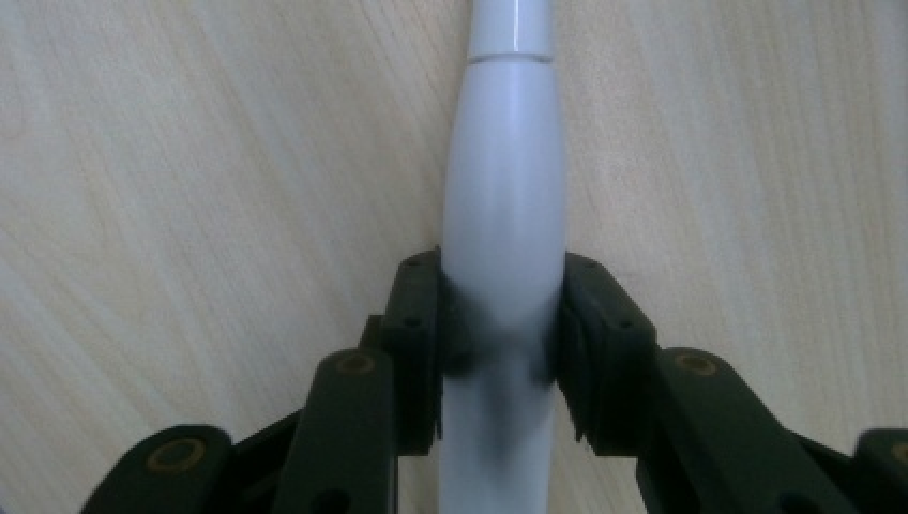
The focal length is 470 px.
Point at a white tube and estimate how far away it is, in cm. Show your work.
Position in the image: (502, 240)
Endpoints: (442, 257), (562, 257)
Span in the image = 562 - 442 = 120 px
Physical span ≈ 2.2 cm
Distance from the camera = focal length · physical span / span in the image = 470 · 2.2 / 120 = 8.6 cm
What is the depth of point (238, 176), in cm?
10.5
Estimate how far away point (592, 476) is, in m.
0.130
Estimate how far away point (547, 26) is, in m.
0.076
